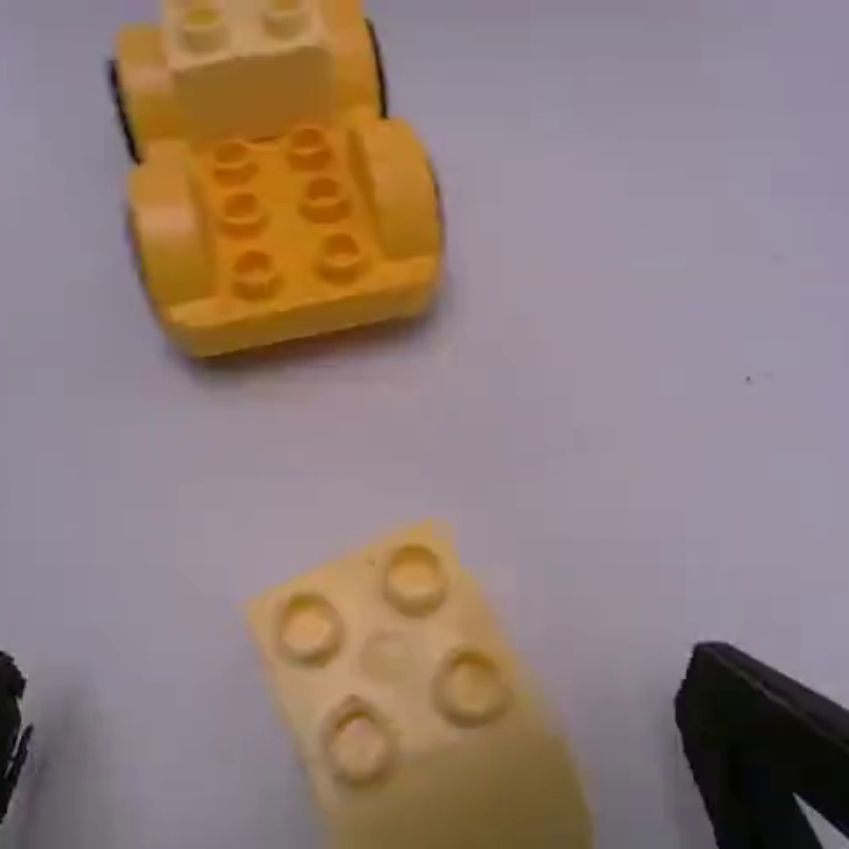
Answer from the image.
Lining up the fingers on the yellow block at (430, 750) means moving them 0.4 inches to the right and 0.1 inches down.
